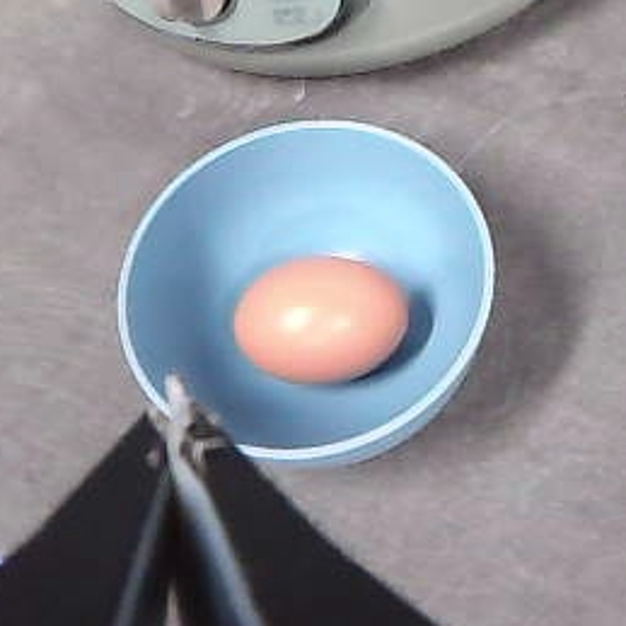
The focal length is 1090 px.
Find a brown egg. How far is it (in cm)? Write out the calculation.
Location: (317, 320)
Endpoints: (235, 320), (409, 320)
Apparent span = 409 - 235 = 174 px
Real span ≈ 5.8 cm
Depth = focal length · real span / apparent span = 1090 · 5.8 / 174 = 36.3 cm
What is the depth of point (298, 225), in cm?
39.7
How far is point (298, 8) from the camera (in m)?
0.380
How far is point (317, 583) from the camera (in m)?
0.089
